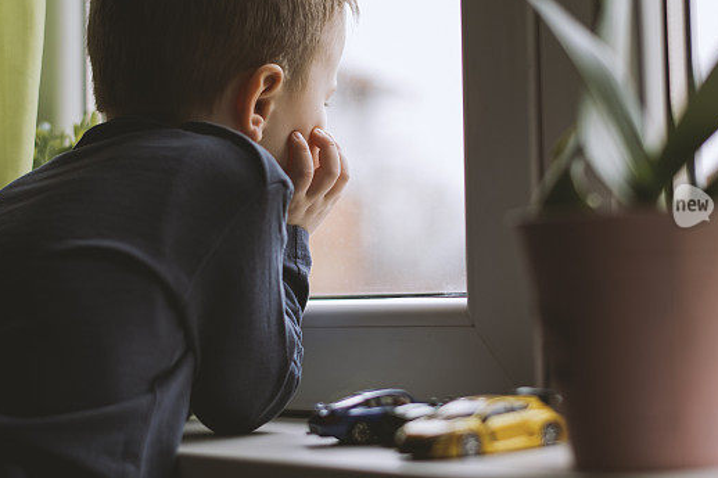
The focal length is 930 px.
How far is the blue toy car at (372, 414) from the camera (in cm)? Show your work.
Endpoints: (311, 413), (432, 412)
True span ≈ 9.4 cm
Apparent span = √((432 - 311)² + (413 - 412)²) = 121 px
Depth = focal length · true span / apparent span = 930 · 9.4 / 121 = 72.2 cm
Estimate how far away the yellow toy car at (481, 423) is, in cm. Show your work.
Endpoints: (394, 439), (563, 417)
True span ≈ 11.8 cm
Apparent span = √((563 - 394)² + (439 - 417)²) = 170 px
Depth = focal length · true span / apparent span = 930 · 11.8 / 170 = 64.6 cm
